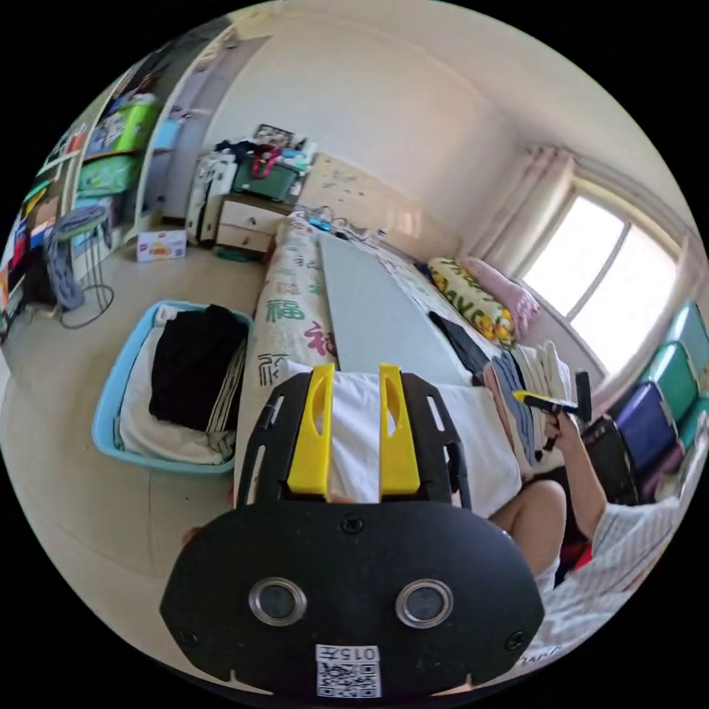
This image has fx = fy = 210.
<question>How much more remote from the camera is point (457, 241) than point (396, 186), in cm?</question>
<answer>About 66.3 cm</answer>
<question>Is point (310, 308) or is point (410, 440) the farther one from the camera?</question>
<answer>Point (310, 308)</answer>
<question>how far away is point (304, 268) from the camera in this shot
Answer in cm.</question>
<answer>About 78.9 cm</answer>
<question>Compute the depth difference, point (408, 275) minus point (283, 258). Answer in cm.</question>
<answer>About 82.9 cm</answer>
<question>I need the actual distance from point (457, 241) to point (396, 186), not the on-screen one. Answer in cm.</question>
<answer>About 123.7 cm</answer>
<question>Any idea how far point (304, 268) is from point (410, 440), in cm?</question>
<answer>About 85.6 cm</answer>
